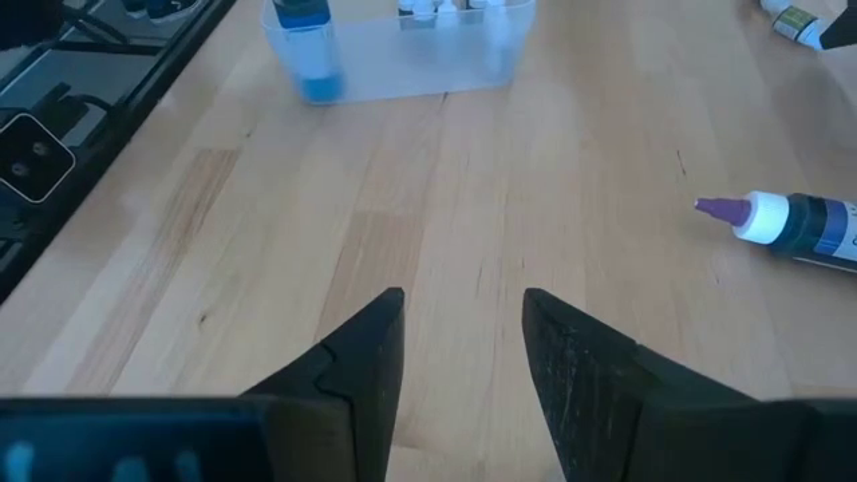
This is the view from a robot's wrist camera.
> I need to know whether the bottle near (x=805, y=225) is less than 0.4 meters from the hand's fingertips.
Yes.
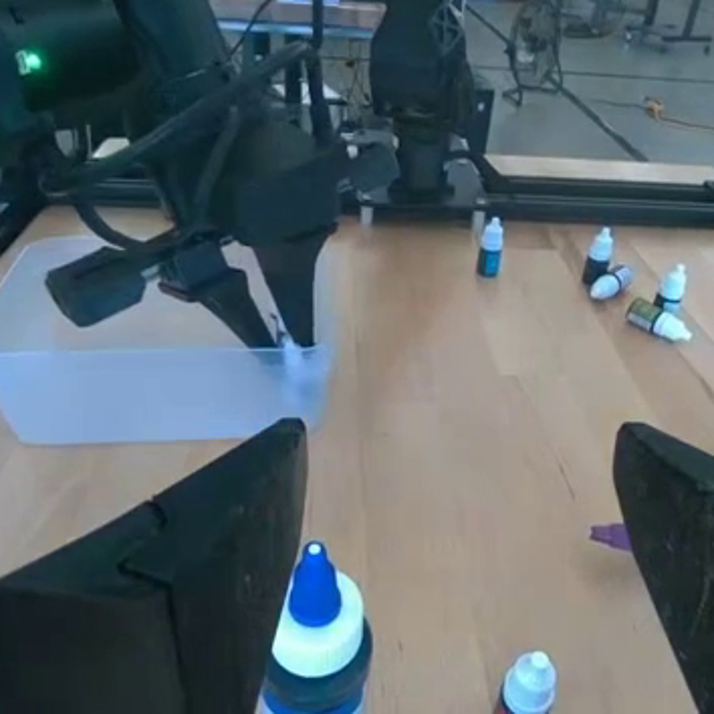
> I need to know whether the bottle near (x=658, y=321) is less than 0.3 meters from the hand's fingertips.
No.
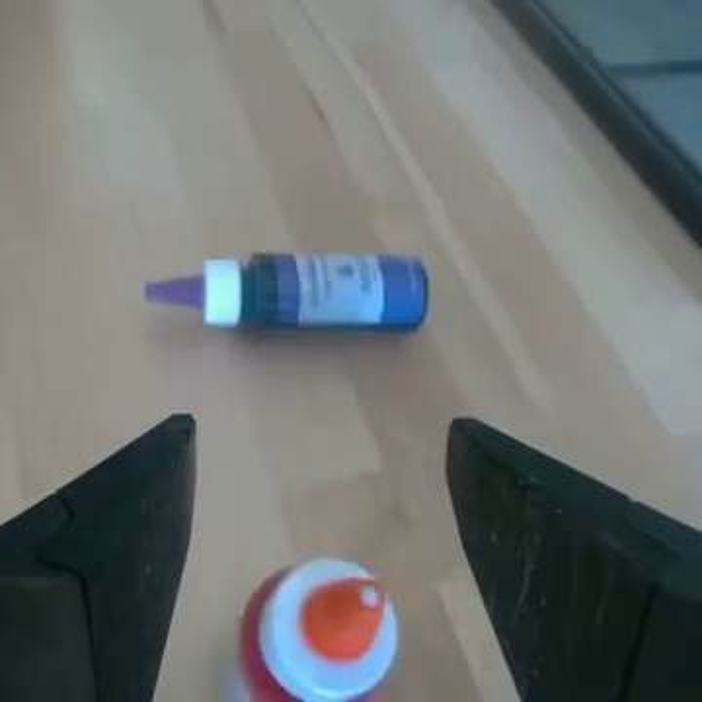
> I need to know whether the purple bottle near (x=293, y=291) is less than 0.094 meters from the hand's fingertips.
No.
